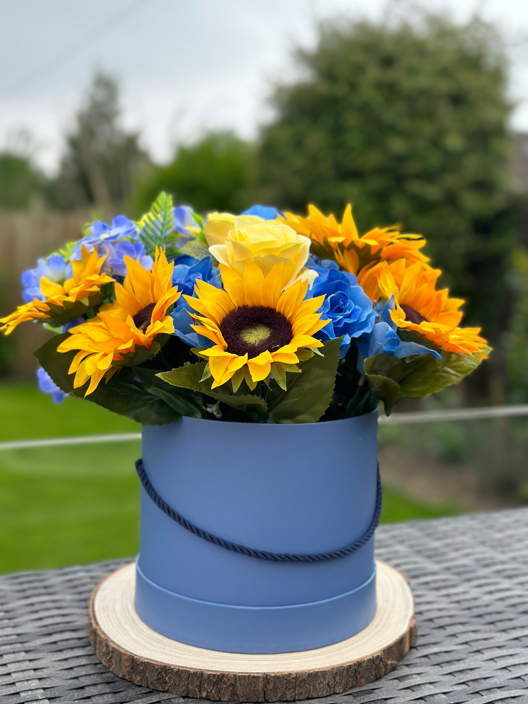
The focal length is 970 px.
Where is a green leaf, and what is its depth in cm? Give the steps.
Pixel: (111, 392)
Opposite edges: (35, 352), (175, 420)
Apparent size = √((175 − 35)² + (420 − 352)²) = 156 px
Real size ≈ 11.5 cm
Distance from the camera = focal length × real size / apparent size = 970 × 11.5 / 156 = 71.5 cm
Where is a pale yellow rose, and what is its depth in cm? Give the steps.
Pixel: (258, 245)
Opposite edges: (203, 228), (316, 273)
Apparent size = √((316 − 203)² + (273 − 228)²) = 122 px
Real size ≈ 8.8 cm
Distance from the camera = focal length × real size / apparent size = 970 × 8.8 / 122 = 70.0 cm
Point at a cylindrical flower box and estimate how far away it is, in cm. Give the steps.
Pixel: (259, 516)
Opposite edges: (143, 620), (375, 445)
Apparent size = √((375 − 143)² + (620 − 445)²) = 291 px
Real size ≈ 21.3 cm
Distance from the camera = focal length × real size / apparent size = 970 × 21.3 / 291 = 71.0 cm
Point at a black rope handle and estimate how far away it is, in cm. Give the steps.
Pixel: (252, 551)
Opposite edges: (146, 492), (364, 543)
Apparent size = √((364 − 146)² + (543 − 492)²) = 224 px
Real size ≈ 16.3 cm
Distance from the camera = focal length × real size / apparent size = 970 × 16.3 / 224 = 70.6 cm
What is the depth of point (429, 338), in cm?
71.0
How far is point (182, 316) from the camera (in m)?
0.696
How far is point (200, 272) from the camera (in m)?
0.724
